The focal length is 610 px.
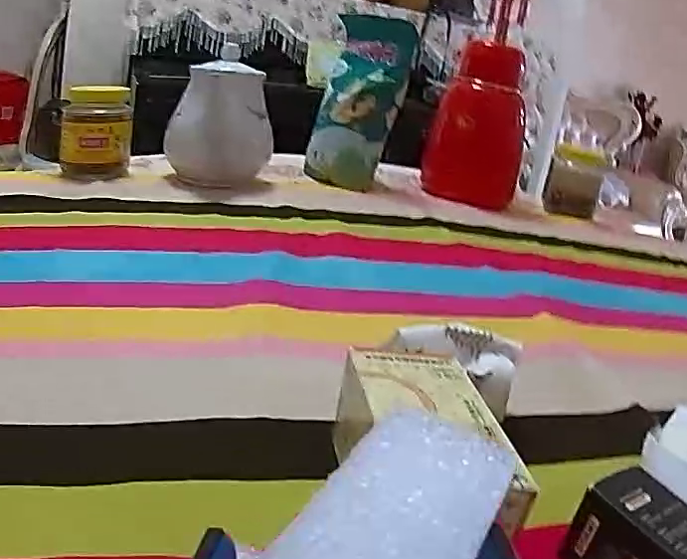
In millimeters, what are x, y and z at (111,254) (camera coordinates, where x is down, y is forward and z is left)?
(-25, 459, 181)

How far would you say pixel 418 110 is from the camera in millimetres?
2538

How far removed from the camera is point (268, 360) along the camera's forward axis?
1.119 ft

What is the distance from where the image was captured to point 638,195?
122.45 inches

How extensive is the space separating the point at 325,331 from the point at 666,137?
4041 millimetres

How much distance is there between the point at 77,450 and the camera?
24.0 centimetres

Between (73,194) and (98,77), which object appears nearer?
(73,194)

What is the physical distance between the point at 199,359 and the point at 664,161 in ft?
13.46

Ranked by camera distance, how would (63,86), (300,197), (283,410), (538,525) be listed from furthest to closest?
(63,86) > (300,197) > (283,410) > (538,525)

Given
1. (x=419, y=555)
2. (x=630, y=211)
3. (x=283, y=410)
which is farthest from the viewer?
(x=630, y=211)

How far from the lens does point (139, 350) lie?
1.073ft

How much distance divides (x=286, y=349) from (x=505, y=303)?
213mm

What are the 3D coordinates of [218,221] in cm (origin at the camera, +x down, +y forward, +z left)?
(-5.7, 57.4, 11.8)

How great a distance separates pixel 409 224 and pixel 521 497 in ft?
1.64

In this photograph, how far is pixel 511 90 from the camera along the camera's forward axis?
803mm

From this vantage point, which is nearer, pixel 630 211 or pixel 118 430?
pixel 118 430

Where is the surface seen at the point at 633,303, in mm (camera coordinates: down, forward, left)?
(16, 565, -288)

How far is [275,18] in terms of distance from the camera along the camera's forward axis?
2301 millimetres

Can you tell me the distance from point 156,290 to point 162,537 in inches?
8.95

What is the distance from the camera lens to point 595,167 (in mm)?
876

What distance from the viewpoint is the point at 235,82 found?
2.163 feet

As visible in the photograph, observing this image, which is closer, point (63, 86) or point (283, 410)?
point (283, 410)

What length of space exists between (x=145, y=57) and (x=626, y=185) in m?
2.54
